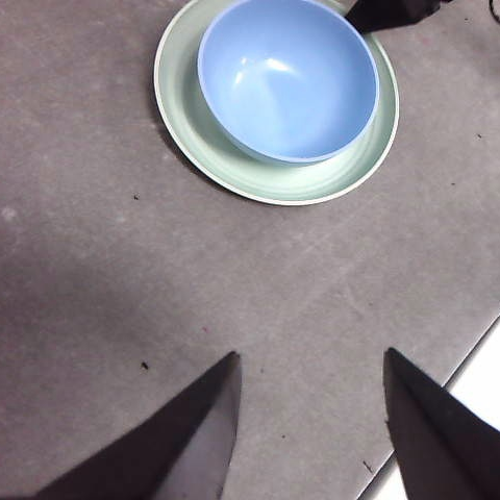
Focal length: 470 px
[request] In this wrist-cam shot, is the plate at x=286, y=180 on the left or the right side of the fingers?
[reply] To line up with the plate at x=286, y=180, the gripper must shift left.
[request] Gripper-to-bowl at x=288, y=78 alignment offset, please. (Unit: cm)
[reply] Aiming the tool tip at the bowl at x=288, y=78 without moving forward requires 2.5 cm left and 6.7 cm up.
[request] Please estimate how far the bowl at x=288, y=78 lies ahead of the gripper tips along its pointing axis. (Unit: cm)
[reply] Along where the gripper points, the separation between its tips and the bowl at x=288, y=78 is 35.4 cm.
